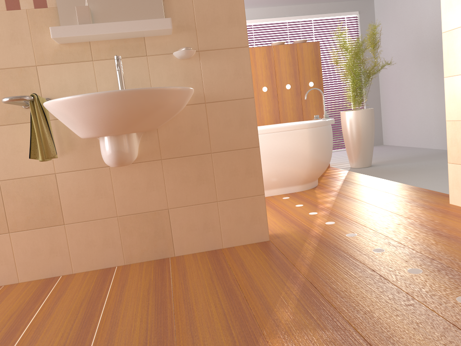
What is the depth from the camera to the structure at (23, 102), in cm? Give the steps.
Edges: (3, 98), (48, 100)
Physical span across the line of sight ≈ 20.5 cm
Span in pixels = √((48 − 3)² + (100 − 98)²) = 45 px
Focal length ≈ 400 px
Depth = focal length × physical span / span in pixels = 400 × 20.5 / 45 = 182.2 cm
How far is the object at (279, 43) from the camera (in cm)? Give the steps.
Edges: (271, 44), (285, 42)
Physical span across the line of sight ≈ 16.9 cm
Span in pixels = √((285 − 271)² + (44 − 42)²) = 14 px
Depth = focal length × physical span / span in pixels = 400 × 16.9 / 14 = 482.9 cm
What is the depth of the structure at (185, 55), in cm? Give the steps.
Edges: (173, 54), (195, 52)
Physical span across the line of sight ≈ 11.4 cm
Span in pixels = √((195 − 173)² + (54 − 52)²) = 22 px
Depth = focal length × physical span / span in pixels = 400 × 11.4 / 22 = 207.3 cm
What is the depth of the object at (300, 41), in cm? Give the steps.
Edges: (293, 42), (307, 40)
Physical span across the line of sight ≈ 16.4 cm
Span in pixels = √((307 − 293)² + (42 − 40)²) = 14 px
Depth = focal length × physical span / span in pixels = 400 × 16.4 / 14 = 468.6 cm
